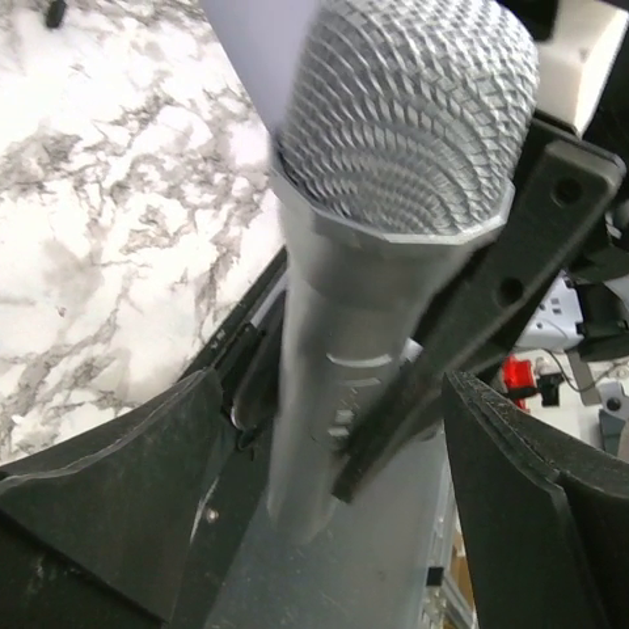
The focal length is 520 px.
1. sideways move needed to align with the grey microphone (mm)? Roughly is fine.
13 right
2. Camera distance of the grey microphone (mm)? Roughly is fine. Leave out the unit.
80
